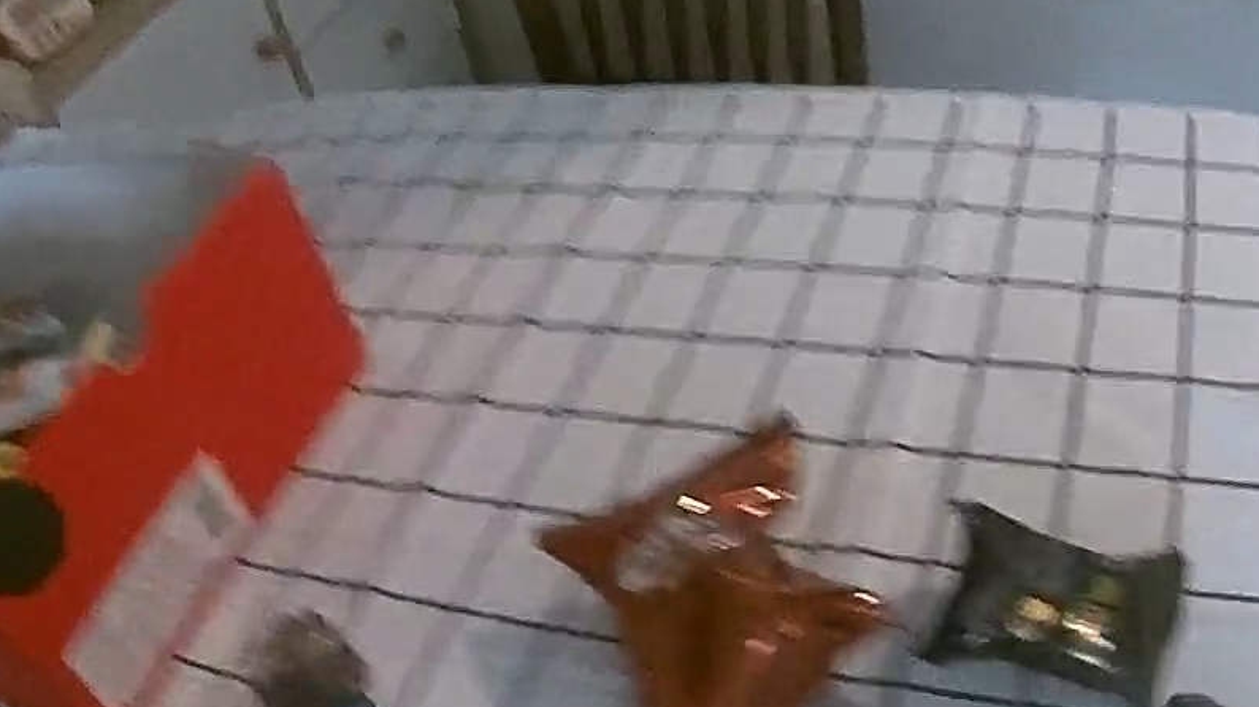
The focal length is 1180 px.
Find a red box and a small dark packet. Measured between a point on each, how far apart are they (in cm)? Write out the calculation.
Red box: at (175, 446), depth ≈ 37.4 cm
Small dark packet: at (1064, 611), depth ≈ 31.6 cm
Difference in the image plane ≈ 29.1 cm
Depth difference = 37.4 − 31.6 = 5.8 cm
Total distance = √(difference in the image plane² + depth difference²) = √(29.1² + 5.8²) = 29.7 cm
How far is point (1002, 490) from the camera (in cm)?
38.2
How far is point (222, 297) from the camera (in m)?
0.389
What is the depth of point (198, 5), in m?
0.875
